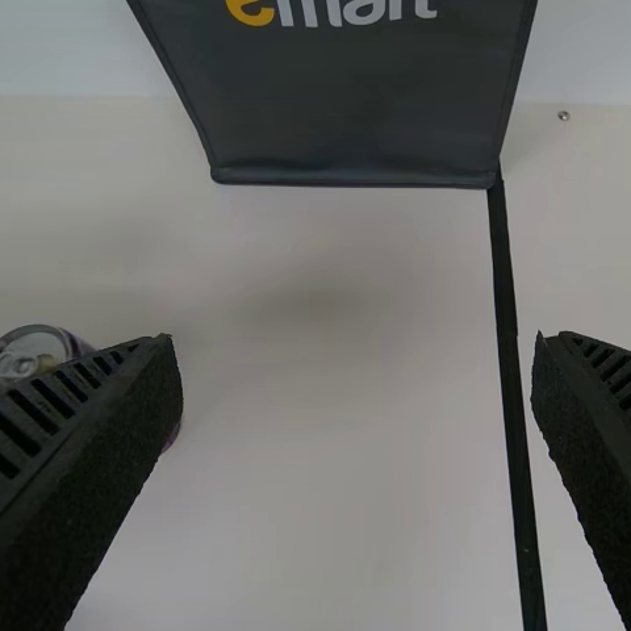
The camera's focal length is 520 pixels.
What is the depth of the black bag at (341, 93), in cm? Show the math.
Real size ≈ 28.6 cm
Opposite edges: (179, 93), (513, 93)
Size in the image = 513 − 179 = 334 px
Distance = focal length × real size / size in the image = 520 × 28.6 / 334 = 44.5 cm
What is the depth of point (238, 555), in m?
0.389
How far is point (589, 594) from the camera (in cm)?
38.2
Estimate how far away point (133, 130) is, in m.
0.566
